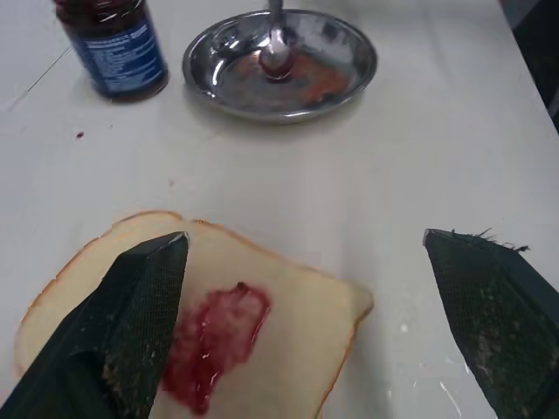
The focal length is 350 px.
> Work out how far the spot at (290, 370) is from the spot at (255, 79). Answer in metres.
0.214 m
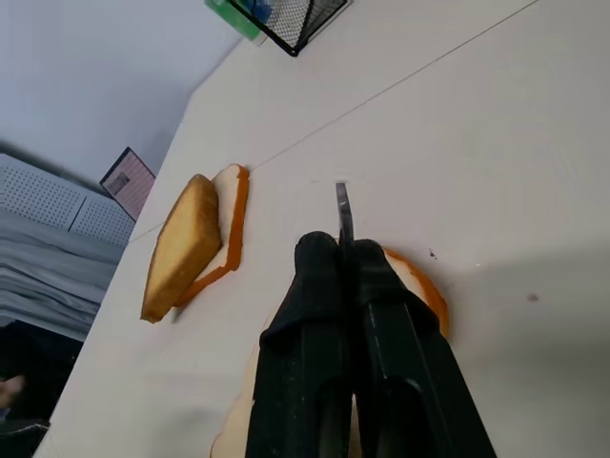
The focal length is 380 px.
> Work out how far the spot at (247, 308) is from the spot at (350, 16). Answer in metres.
0.281 m
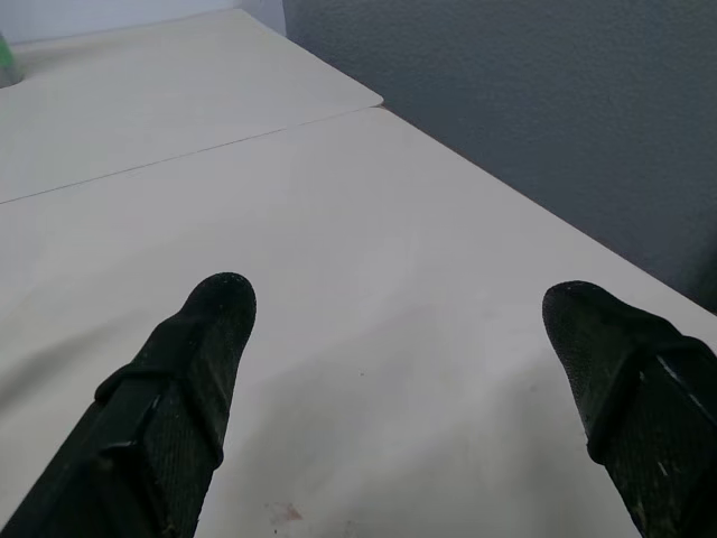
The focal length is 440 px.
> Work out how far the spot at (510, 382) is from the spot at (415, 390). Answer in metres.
0.032 m
